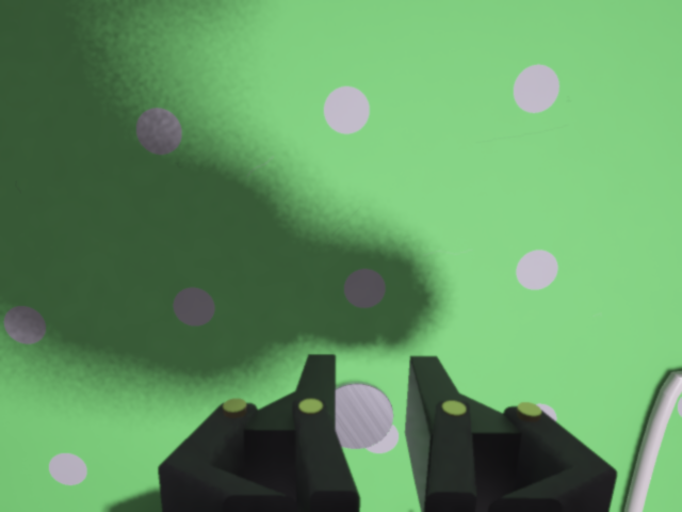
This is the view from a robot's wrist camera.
depth check: the coin at (x=361, y=414) vs the surface at (x=545, y=109), which is farther
Reply in plain English. Comparing the coin at (x=361, y=414) with the surface at (x=545, y=109), the object at greater depth is the coin at (x=361, y=414).
What depth does the camera see the surface at (x=78, y=314) at (inches)? Reply in plain English. The depth at the surface at (x=78, y=314) is 6.6 inches.
Compute the depth of the surface at (x=33, y=381) in camera coordinates. I need it in inches. Reply in plain English. Measured from the camera, the surface at (x=33, y=381) is 6.9 inches away.
What's the depth to the surface at (x=400, y=57) (inches)? Reply in plain English. Relative to the camera, the surface at (x=400, y=57) sits at a depth of 5.9 inches.
Guess how far the surface at (x=451, y=143) is from the lens. I need it in inches. Reply in plain English. The camera sees the surface at (x=451, y=143) at a depth of 6.1 inches.
I want to know how far the coin at (x=361, y=414) is from the surface at (x=451, y=143). I need it in inches. Reply in plain English. Between the coin at (x=361, y=414) and the surface at (x=451, y=143), the distance is 3.7 inches.
How much is the distance from the surface at (x=345, y=420) to the surface at (x=78, y=314) (inches)? Reply in plain English. The surface at (x=345, y=420) and the surface at (x=78, y=314) are 3.8 inches apart.
